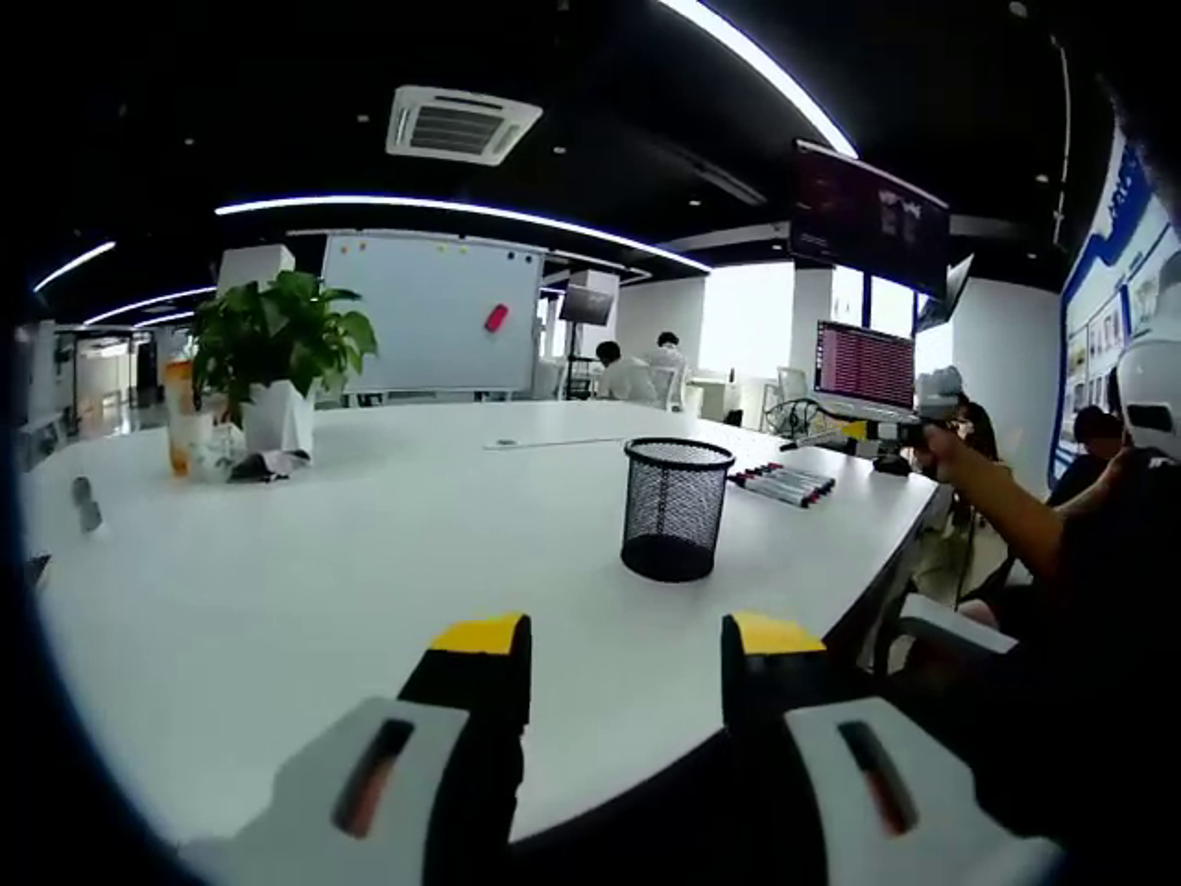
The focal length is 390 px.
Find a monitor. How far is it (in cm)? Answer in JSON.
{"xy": [862, 364], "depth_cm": 97.3}
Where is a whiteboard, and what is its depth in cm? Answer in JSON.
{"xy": [432, 290], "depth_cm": 125.2}
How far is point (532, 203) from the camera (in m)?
4.019
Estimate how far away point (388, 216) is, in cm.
359.3
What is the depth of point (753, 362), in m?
5.245
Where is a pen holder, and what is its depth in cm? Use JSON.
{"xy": [674, 475], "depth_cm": 27.6}
